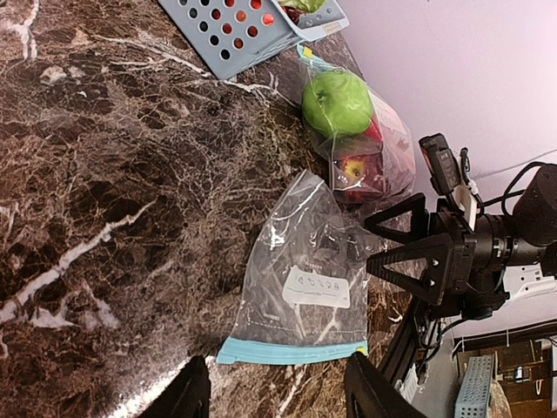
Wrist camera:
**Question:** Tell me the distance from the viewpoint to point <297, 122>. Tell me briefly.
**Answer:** The depth of point <297, 122> is 30.9 cm.

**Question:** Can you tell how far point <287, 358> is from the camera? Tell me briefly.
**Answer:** Looking through the camera, point <287, 358> is about 19.4 cm away.

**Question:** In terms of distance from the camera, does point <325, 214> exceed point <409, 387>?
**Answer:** no

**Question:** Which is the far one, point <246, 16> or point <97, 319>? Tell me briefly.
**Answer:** Of point <246, 16> and point <97, 319>, the one sitting further away is point <246, 16>.

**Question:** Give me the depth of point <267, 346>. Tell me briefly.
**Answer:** In camera coordinates, point <267, 346> has a depth of 18.3 cm.

